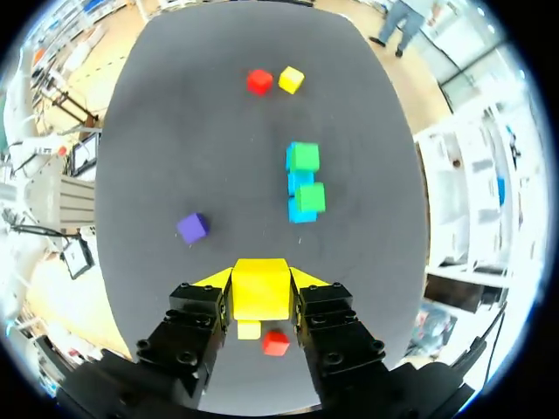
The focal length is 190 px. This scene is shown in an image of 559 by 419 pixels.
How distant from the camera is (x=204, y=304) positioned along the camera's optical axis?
0.208 ft

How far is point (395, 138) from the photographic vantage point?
305 millimetres

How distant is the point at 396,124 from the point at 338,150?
7.51 inches

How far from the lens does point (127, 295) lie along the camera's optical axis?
217 millimetres

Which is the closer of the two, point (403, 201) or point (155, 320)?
point (155, 320)

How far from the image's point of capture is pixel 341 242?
0.888 feet

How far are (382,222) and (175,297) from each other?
327mm

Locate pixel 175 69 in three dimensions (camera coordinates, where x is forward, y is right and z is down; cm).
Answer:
(25.9, -18.2, -26.6)

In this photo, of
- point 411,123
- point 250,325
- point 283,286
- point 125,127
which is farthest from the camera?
point 411,123

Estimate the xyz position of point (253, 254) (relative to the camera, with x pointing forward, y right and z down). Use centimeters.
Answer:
(25.2, -2.0, 7.1)

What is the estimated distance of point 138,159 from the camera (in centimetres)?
23.9

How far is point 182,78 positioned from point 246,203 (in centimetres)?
26.9

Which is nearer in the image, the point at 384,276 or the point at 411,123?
the point at 384,276

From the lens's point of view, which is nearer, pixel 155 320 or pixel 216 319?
pixel 216 319

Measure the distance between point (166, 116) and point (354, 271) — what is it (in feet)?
1.336

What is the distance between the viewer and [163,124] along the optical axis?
9.81 inches

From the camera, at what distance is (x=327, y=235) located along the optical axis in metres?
0.269

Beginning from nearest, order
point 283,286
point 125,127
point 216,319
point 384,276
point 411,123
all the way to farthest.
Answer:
point 216,319 → point 283,286 → point 125,127 → point 384,276 → point 411,123

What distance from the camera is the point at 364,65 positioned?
317 millimetres

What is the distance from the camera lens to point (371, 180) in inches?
11.31

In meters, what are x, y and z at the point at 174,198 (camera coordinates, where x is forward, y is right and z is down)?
(0.243, -0.136, -0.007)

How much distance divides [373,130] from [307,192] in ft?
0.736

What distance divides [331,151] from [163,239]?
294 mm
